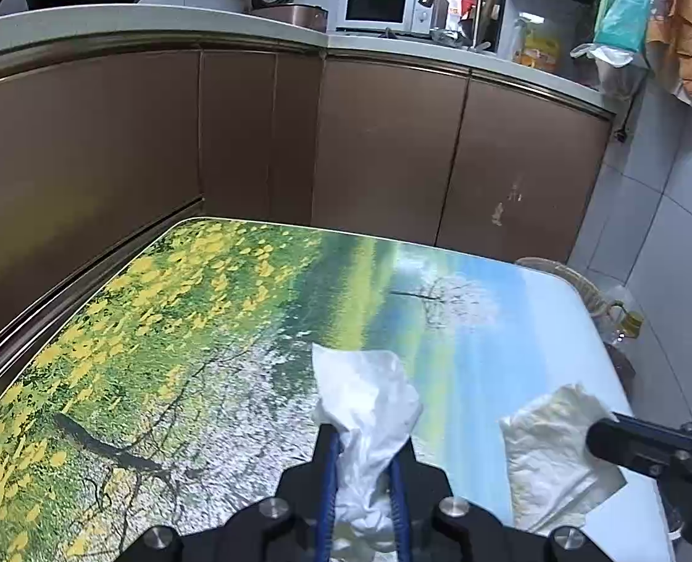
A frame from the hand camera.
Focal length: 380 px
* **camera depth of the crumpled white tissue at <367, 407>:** 11.1 centimetres
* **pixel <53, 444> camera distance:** 20.5 centimetres
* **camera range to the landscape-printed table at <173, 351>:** 30.5 centimetres
